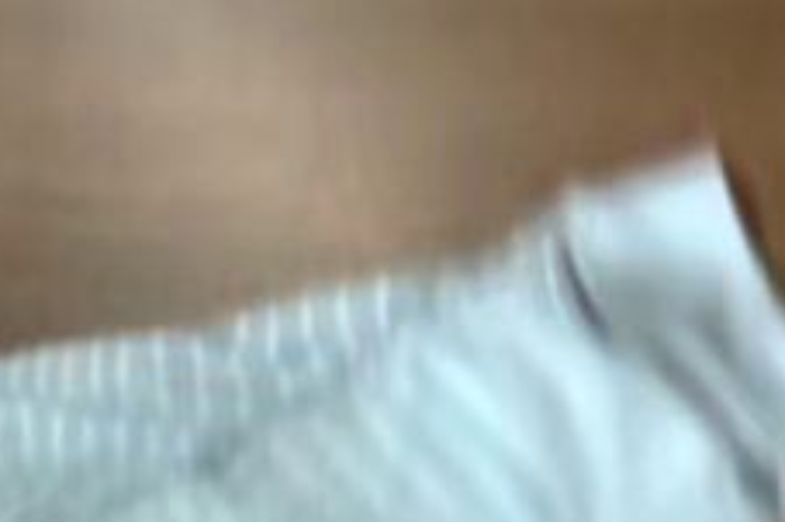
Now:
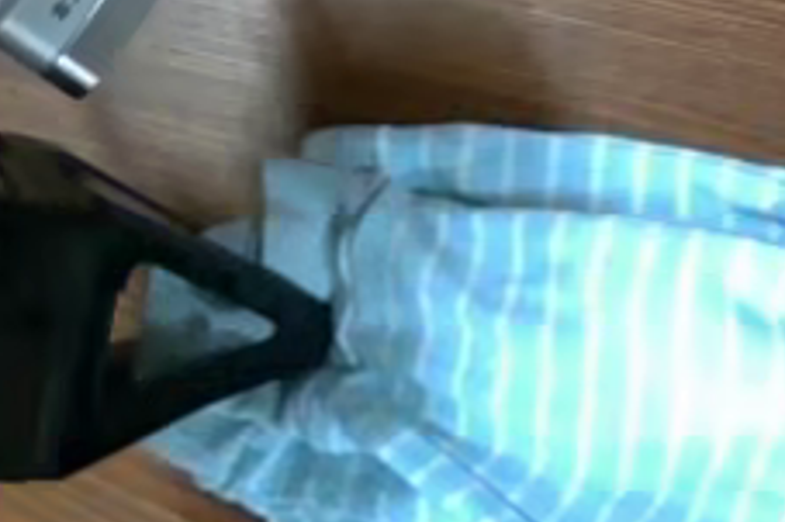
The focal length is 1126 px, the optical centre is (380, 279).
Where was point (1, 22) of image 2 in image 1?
moved
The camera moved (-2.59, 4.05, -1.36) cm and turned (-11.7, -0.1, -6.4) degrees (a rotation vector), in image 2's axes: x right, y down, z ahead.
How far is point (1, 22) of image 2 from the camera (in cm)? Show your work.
Same point in image 1: it moved, so can't triangulate
Depth: about 20.9 cm
